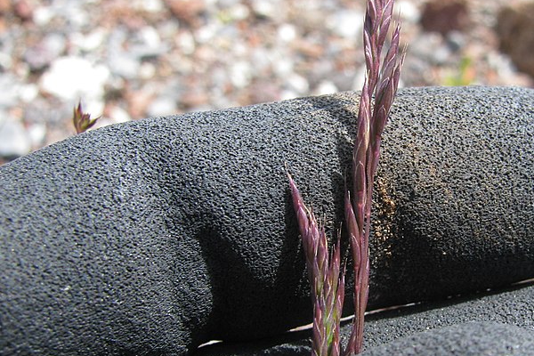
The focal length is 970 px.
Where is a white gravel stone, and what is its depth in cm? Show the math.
Pixel: (75, 79)
Opposite edges: (41, 78), (108, 79)
Size in the image = √((108 - 41)² + (79 - 78)²) = 67 px
True size ≈ 1.4 cm
Depth = focal length · true size / size in the image = 970 · 1.4 / 67 = 20.3 cm
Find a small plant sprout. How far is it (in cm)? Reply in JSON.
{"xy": [320, 285], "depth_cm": 11.8}
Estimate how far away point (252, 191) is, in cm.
12.1
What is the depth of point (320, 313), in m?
0.118
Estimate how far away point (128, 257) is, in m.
0.118
